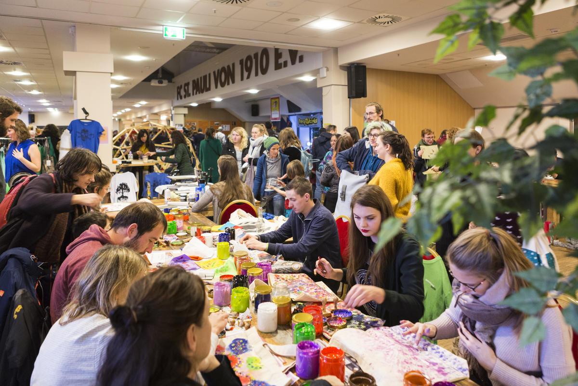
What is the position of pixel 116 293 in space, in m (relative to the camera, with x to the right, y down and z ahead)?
(-0.63, 0.37, 1.49)

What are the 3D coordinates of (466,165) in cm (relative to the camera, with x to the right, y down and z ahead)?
(24, -4, 55)

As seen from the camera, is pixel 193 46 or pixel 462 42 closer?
pixel 462 42

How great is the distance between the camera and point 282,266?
2.58m

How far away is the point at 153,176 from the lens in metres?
6.79

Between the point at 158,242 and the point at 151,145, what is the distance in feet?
23.1

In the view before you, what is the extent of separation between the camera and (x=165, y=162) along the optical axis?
8289 mm

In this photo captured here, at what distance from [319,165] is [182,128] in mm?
8655

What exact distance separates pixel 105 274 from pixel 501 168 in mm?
1377

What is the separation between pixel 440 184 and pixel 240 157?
6.75 m

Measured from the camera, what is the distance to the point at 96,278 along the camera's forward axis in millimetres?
1473

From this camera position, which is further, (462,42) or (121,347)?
(462,42)

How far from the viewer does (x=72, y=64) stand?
6.11m

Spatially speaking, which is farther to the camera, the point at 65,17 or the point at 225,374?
the point at 65,17

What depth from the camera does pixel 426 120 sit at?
9836 mm

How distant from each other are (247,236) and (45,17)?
5067 millimetres

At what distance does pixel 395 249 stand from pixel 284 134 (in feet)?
13.6

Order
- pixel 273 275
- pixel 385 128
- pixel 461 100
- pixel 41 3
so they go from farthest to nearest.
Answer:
pixel 461 100 > pixel 41 3 > pixel 385 128 > pixel 273 275

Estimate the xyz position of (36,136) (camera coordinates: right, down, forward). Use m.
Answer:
(-6.17, -1.37, 9.92)

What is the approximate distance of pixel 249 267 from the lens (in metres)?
2.39

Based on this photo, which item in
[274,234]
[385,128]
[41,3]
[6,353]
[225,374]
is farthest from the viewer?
[41,3]

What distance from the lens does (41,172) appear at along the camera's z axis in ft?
27.3

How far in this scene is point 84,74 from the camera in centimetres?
621
